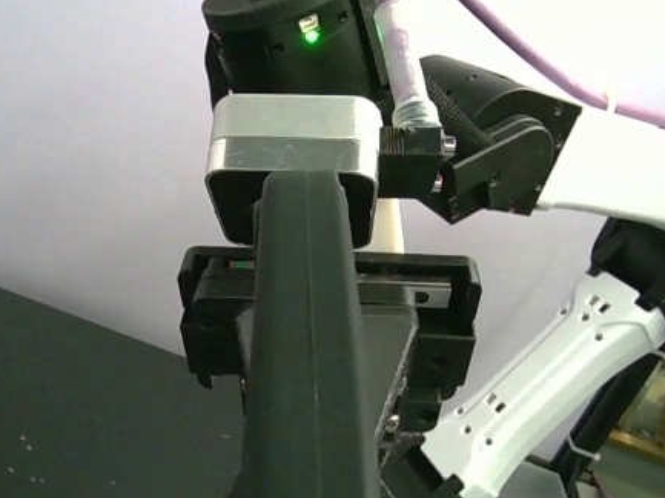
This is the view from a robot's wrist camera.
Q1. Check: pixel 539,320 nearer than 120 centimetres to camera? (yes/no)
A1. Yes.

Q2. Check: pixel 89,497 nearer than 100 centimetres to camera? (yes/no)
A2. Yes.

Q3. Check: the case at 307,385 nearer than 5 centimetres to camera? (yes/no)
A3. No.

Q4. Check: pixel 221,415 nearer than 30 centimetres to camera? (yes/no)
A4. No.

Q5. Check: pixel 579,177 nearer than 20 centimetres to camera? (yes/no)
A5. No.

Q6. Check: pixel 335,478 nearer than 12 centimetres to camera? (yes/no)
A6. Yes.

